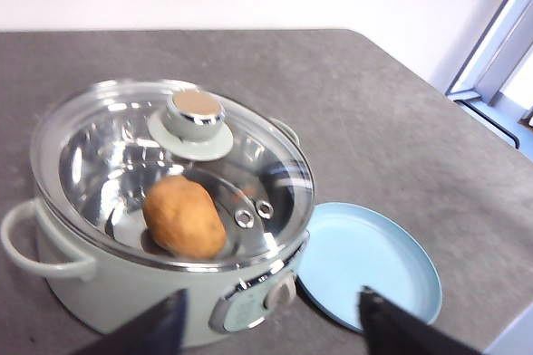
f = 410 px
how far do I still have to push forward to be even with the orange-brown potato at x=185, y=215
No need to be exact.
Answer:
23 cm
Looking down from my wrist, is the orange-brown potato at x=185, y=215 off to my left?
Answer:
Yes
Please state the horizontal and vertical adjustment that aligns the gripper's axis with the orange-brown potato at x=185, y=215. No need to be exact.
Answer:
Left: 8 cm, then down: 6 cm
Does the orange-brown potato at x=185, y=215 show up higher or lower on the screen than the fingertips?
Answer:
Higher
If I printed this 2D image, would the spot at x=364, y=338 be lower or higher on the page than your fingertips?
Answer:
Lower
